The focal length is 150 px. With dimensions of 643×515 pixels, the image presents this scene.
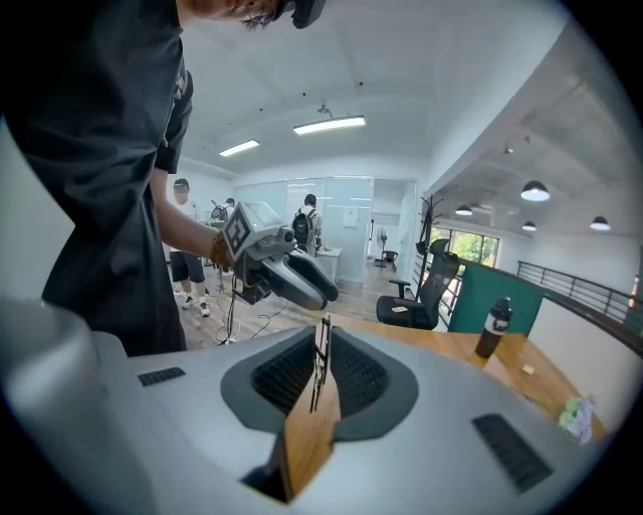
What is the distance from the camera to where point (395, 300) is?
3.546 feet

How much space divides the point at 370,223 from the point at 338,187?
3.531 feet

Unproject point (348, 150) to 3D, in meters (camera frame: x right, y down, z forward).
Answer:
(0.547, -2.311, 2.967)

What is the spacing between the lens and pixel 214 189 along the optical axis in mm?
3704

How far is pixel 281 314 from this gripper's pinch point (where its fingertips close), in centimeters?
187.9

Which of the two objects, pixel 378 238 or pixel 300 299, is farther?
pixel 378 238

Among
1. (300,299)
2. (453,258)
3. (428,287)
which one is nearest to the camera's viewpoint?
(300,299)

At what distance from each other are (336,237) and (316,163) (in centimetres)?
183.9

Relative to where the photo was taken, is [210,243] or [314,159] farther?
[314,159]

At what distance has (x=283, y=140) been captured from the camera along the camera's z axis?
3.162 metres

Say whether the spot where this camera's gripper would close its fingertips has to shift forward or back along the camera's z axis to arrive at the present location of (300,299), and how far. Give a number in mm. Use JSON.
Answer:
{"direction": "forward", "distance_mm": 80}

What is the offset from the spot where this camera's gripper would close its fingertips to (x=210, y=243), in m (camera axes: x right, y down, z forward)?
(-0.194, -0.071, 0.125)

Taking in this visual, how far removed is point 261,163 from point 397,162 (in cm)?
352.8

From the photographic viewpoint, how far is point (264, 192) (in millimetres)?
3848

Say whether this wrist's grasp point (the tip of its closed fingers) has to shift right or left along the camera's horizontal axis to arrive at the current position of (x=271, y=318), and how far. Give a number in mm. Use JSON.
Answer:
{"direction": "left", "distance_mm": 612}

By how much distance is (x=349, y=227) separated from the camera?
320.8 cm

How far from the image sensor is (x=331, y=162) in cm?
315.1

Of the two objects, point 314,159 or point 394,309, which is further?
point 314,159

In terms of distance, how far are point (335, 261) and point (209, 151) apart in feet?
14.637

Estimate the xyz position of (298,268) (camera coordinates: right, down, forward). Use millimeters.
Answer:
(-41, 23, 246)

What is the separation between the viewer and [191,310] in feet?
4.943

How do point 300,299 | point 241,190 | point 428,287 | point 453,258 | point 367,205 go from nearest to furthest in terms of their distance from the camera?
point 300,299, point 453,258, point 428,287, point 367,205, point 241,190

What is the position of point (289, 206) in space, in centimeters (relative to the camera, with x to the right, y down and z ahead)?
(-85.1, -118.9, 366.0)

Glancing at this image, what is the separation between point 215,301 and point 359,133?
4.106 m

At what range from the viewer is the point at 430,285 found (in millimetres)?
1238

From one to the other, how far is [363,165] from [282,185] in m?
2.043

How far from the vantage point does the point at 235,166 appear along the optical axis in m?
3.985
